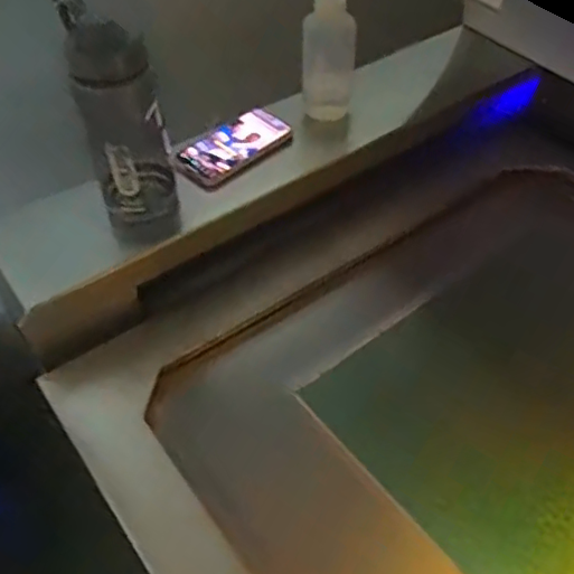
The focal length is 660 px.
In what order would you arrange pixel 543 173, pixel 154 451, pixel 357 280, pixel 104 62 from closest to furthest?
pixel 104 62, pixel 154 451, pixel 357 280, pixel 543 173

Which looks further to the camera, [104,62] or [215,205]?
[215,205]

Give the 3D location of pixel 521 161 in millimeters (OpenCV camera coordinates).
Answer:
(386, -206, 1064)

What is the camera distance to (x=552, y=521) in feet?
2.253

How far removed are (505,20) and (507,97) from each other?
0.126 m

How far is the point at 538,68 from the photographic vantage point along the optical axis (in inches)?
42.74

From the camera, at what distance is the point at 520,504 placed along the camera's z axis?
2.309 ft

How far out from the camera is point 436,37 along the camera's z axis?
1143 mm

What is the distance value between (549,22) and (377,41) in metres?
0.286

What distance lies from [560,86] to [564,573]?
80.0cm

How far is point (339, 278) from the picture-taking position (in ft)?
3.028

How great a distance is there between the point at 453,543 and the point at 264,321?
0.347 metres

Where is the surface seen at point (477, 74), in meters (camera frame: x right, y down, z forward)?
(0.303, -0.339, 1.032)

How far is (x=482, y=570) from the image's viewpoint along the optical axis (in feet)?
2.184

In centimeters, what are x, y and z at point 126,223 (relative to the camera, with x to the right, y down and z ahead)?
(-20.2, -8.1, 83.5)

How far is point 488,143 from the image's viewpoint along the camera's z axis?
1.067 metres

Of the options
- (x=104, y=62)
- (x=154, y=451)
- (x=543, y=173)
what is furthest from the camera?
(x=543, y=173)

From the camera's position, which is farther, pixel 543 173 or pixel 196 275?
pixel 543 173

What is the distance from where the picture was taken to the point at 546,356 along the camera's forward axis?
0.860m

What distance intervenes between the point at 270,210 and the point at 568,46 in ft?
2.001

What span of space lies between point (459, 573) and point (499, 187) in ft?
1.962

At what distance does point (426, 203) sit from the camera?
0.991 metres

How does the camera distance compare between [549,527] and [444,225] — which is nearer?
[549,527]
